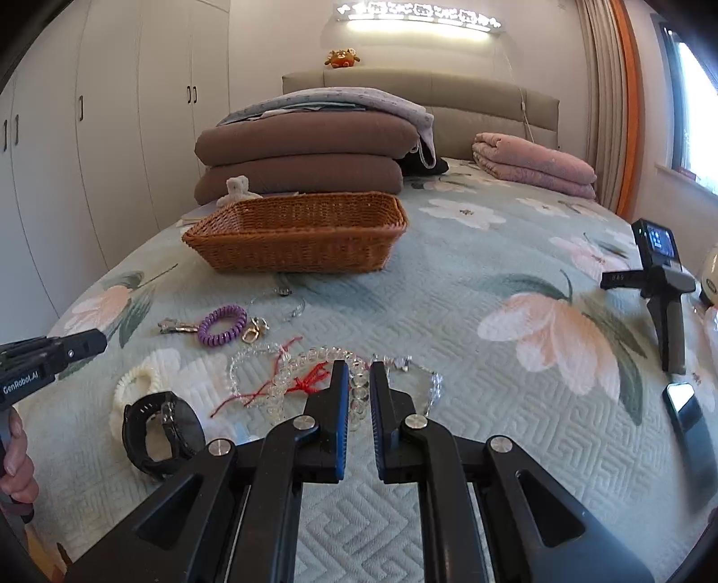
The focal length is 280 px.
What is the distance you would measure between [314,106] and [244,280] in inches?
23.91

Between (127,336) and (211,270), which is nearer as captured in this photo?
(127,336)

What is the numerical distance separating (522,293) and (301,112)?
2.303ft

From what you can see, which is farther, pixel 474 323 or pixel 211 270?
pixel 211 270

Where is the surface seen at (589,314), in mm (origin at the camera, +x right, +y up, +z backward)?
(294, -20, -257)

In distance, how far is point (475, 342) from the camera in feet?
0.764

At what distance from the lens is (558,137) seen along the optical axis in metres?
1.339

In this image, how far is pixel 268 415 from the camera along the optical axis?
177 mm

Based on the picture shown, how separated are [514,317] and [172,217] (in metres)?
1.682

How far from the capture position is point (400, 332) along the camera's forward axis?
24.9 centimetres

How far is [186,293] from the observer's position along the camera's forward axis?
0.309 metres

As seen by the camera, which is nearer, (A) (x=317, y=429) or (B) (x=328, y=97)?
(A) (x=317, y=429)

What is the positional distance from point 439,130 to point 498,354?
1.663 metres

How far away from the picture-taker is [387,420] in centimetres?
8.0

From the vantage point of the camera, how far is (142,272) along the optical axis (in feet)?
1.219

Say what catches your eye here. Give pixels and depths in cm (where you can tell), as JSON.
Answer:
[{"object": "silver hair clip", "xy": [175, 326], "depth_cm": 25.2}, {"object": "black watch", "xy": [162, 431]}, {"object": "wicker basket", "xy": [296, 233], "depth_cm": 28.1}, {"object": "white coil bracelet", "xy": [135, 386]}, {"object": "phone", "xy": [689, 431]}, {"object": "red string bracelet", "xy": [310, 381]}]

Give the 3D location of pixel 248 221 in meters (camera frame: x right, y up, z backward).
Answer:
(-0.192, 0.135, -0.445)

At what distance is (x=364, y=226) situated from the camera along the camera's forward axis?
43.9 centimetres
